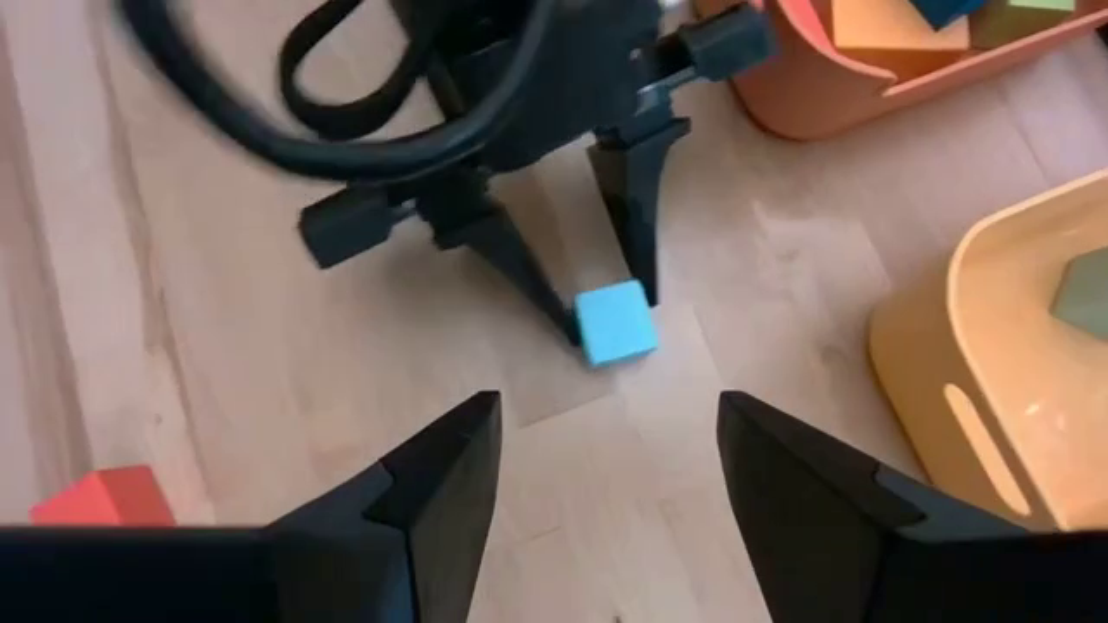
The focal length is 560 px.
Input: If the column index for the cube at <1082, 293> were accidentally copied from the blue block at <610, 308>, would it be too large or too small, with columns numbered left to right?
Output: Too small
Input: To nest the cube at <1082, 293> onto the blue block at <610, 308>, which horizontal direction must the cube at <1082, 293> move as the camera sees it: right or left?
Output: Left
